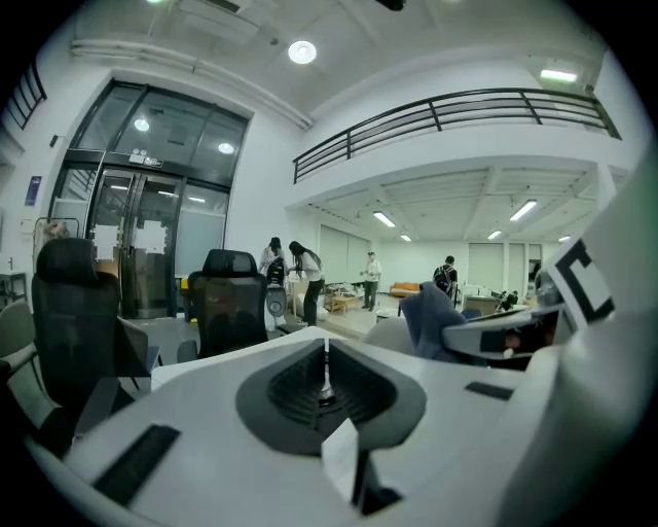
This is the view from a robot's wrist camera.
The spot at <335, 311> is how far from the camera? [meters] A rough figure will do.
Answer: ~4.0 metres
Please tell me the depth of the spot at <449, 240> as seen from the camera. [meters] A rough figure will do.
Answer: ~4.6 metres
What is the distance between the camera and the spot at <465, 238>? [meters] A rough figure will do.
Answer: ~4.2 metres
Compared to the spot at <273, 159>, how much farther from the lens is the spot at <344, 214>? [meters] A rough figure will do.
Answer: ~1.5 metres
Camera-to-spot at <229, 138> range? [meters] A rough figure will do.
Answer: ~2.5 metres
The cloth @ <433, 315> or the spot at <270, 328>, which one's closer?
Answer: the cloth @ <433, 315>
